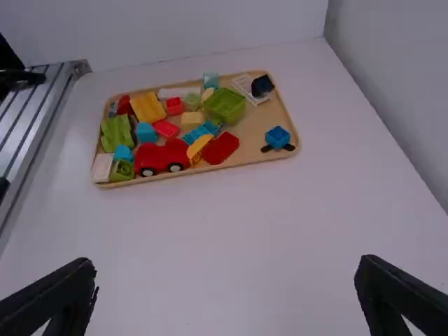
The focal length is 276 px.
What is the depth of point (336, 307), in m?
0.330
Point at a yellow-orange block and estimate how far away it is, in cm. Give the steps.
Location: (148, 108)
Endpoints: (134, 113), (161, 102)
Span in the image = √((161 - 134)² + (113 - 102)²) = 29 px
Physical span ≈ 5.9 cm
Depth = focal length × physical span / span in the image = 276 × 5.9 / 29 = 56.2 cm
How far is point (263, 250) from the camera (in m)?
0.383
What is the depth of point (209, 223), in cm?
41.7
